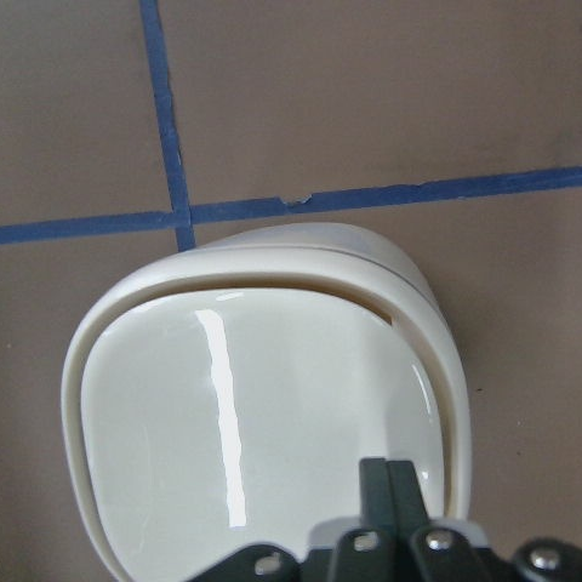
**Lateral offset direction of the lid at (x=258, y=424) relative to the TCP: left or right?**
Left.

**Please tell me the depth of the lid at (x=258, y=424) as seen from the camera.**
0.166m.

